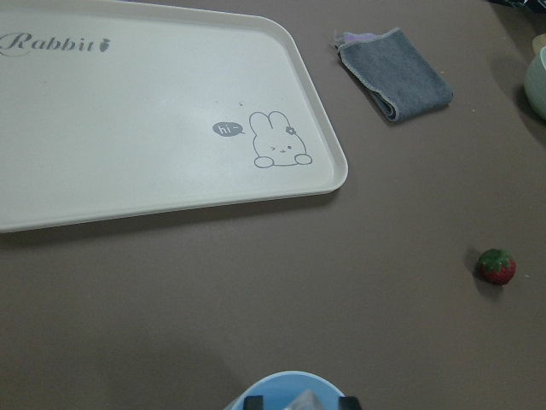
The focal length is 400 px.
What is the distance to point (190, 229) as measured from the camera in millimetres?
300

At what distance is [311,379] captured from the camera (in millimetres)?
194

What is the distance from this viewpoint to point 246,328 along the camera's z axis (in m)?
0.28

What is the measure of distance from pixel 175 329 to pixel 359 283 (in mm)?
154

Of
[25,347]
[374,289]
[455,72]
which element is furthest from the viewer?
[455,72]

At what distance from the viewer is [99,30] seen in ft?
1.18

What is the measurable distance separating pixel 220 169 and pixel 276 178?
0.166ft

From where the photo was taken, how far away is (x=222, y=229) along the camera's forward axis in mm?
309

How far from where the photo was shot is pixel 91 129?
0.31 meters

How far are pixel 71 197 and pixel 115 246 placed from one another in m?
0.05

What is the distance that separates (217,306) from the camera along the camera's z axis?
280 millimetres

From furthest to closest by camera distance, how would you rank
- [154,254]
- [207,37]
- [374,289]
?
[207,37] → [374,289] → [154,254]

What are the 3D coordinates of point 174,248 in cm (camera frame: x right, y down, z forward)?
(-7.2, 3.0, 28.8)

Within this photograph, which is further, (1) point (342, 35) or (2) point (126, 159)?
(1) point (342, 35)

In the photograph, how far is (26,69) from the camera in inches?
12.33

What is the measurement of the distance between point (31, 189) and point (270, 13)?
33.2 centimetres

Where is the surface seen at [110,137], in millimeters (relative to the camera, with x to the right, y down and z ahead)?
(-128, -55, 312)

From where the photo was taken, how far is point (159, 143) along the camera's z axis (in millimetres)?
325

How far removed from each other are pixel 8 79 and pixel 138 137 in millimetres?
105

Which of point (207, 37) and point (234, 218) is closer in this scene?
point (234, 218)

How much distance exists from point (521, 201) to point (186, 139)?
39.1 centimetres

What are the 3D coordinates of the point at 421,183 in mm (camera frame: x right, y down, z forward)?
(155, -25, 417)

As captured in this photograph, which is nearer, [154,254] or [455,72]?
[154,254]
